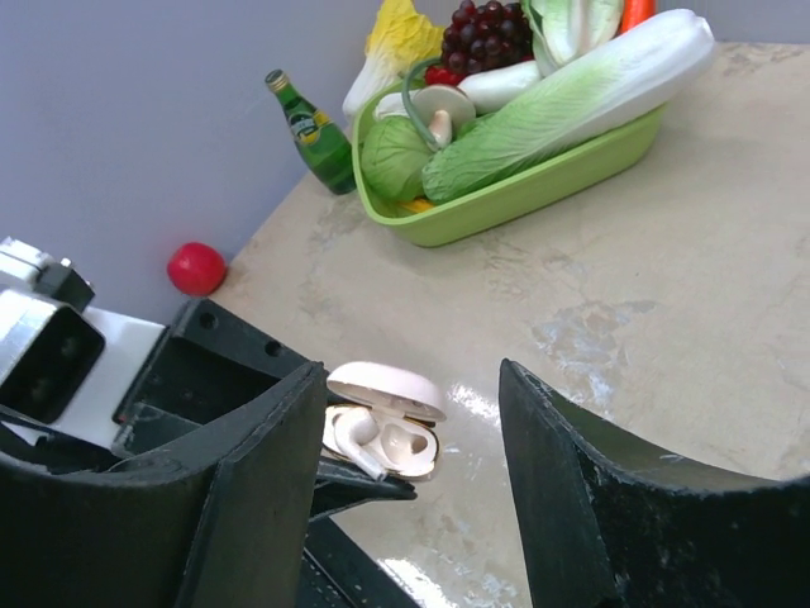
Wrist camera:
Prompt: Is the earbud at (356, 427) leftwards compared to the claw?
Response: Yes.

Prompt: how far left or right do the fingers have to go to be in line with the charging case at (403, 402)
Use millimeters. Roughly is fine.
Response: 3 mm left.

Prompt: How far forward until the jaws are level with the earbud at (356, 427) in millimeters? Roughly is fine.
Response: 9 mm.

